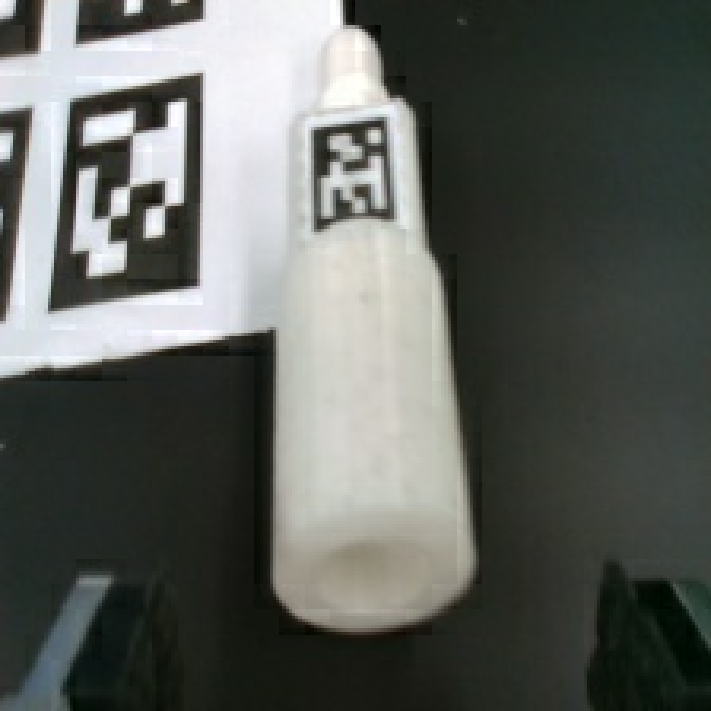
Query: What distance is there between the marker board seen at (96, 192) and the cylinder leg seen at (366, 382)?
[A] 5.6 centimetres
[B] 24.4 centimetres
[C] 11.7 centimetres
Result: C
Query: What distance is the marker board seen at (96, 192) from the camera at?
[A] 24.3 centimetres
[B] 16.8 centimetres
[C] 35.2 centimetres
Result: B
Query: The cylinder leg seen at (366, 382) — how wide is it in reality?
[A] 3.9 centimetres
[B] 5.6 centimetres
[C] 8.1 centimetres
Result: A
